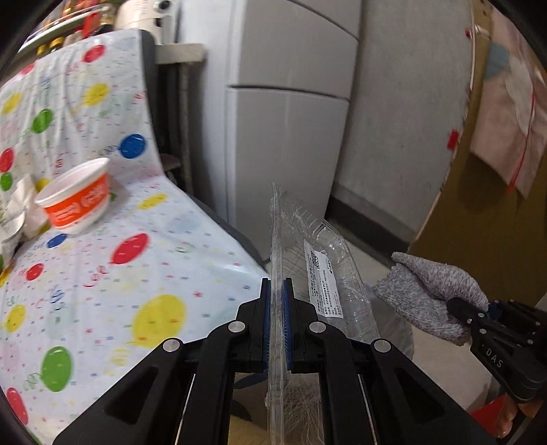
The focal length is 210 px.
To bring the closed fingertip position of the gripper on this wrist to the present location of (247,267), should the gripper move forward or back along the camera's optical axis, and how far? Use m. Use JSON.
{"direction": "forward", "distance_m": 0.042}

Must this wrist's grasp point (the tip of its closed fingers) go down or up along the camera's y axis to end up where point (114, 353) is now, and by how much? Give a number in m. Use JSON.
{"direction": "down", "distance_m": 0.054}

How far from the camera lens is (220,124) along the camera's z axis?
443 mm

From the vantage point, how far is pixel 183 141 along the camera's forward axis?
48.1cm

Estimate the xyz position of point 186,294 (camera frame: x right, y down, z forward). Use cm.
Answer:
(-6.9, 4.8, 15.0)

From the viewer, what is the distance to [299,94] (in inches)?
18.44

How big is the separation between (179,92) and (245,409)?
0.81 meters

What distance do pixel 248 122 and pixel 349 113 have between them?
21.45 inches

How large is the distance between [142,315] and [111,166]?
0.983 ft

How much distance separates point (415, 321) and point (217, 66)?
58.4 cm

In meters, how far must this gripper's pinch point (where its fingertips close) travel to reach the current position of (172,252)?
0.11

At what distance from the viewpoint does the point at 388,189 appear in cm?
76.2

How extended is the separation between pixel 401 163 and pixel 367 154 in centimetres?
15.1

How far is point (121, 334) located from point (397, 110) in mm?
913

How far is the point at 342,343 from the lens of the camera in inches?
2.60

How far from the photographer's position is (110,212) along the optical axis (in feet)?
0.80

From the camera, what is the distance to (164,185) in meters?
0.30

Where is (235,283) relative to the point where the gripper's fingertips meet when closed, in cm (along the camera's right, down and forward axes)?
(-3.1, 0.5, 3.1)

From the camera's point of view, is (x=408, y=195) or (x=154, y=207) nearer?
(x=154, y=207)

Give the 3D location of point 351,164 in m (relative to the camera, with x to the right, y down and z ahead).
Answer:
(0.334, -0.293, 0.840)

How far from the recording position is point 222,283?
0.16m

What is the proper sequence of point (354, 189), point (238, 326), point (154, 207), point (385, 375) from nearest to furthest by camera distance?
point (385, 375)
point (238, 326)
point (154, 207)
point (354, 189)

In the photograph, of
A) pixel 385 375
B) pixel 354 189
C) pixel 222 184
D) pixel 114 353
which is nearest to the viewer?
pixel 385 375

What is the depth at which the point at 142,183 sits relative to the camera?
1.029ft

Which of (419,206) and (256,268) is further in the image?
(419,206)

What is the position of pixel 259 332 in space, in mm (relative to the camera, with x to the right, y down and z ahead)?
(-6, 39, 77)

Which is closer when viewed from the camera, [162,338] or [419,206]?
[162,338]
